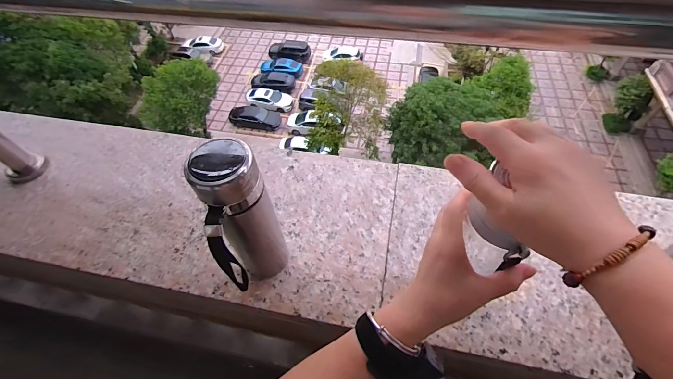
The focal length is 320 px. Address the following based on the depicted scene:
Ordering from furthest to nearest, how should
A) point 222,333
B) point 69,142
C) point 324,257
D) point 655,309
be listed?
point 222,333 > point 69,142 > point 324,257 > point 655,309

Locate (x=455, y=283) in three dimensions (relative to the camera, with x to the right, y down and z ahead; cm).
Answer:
(11.2, 8.8, 30.2)

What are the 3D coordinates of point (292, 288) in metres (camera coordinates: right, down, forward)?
(-0.063, 0.142, 0.461)

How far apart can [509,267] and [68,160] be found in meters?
0.767

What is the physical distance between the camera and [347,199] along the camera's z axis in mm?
547

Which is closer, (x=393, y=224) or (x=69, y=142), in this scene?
(x=393, y=224)

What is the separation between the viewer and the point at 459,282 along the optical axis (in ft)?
0.990

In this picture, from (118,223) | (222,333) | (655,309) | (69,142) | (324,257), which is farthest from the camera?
(222,333)

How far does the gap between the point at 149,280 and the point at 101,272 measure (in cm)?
7.7

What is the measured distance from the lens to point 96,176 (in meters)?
0.599

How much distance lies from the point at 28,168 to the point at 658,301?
85.9cm

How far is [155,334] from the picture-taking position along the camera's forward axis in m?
1.423

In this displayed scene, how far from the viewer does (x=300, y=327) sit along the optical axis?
0.784 meters

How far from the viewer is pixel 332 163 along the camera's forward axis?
1.950ft

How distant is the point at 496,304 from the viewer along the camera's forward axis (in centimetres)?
43.6

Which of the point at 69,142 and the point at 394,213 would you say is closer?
the point at 394,213

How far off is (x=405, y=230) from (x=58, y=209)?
23.69 inches

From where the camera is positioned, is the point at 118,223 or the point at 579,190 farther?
the point at 118,223

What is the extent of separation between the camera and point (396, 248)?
491 mm

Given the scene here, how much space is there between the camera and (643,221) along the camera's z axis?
499 mm

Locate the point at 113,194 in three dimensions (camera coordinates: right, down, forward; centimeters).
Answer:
(-39.8, 0.9, 57.3)

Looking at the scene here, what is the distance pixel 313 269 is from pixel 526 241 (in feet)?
1.028

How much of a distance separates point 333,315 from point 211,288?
0.181m
